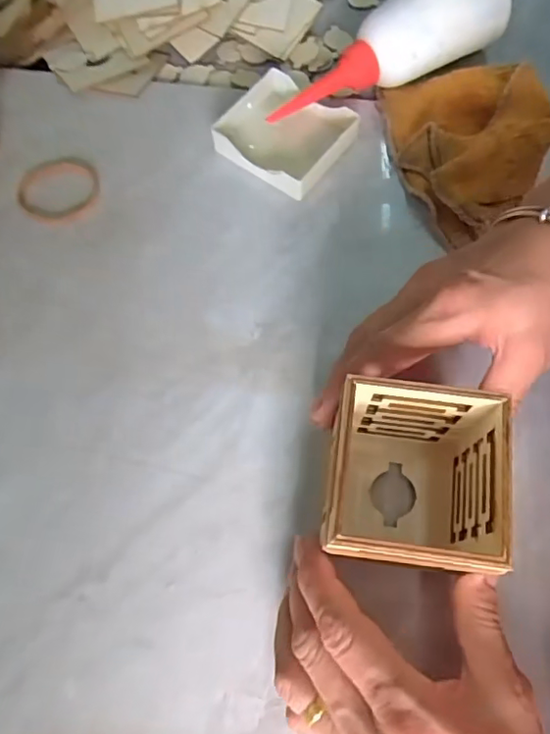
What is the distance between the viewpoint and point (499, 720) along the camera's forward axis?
8.12 inches

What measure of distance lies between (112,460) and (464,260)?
0.677 ft

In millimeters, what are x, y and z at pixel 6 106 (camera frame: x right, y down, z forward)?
(-197, -191, 407)

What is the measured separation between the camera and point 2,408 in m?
0.310

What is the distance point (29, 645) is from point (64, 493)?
0.236 ft

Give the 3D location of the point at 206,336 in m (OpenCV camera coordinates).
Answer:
(-0.041, -0.018, 0.329)

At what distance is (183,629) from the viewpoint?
0.892ft

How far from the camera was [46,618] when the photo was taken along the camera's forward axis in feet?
0.902

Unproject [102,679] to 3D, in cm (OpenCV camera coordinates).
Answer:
(-8.1, 14.6, 26.4)

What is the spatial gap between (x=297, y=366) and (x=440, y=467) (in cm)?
9.5

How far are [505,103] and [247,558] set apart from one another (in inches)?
12.47

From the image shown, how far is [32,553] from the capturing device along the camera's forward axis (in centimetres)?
28.5

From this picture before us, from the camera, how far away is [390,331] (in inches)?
10.07

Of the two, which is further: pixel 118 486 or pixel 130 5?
pixel 130 5

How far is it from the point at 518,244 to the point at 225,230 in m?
0.182

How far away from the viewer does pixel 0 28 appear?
1.327 ft

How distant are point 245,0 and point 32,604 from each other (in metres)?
0.427

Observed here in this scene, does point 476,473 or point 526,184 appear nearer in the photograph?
point 476,473

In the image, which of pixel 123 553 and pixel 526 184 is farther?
pixel 526 184

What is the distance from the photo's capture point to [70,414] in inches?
12.21

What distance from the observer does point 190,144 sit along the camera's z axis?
39.3 cm

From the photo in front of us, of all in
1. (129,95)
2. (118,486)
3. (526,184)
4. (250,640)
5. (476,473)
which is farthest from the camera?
(129,95)

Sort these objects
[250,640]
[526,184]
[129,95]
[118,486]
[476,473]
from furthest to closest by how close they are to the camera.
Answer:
[129,95] → [526,184] → [118,486] → [250,640] → [476,473]
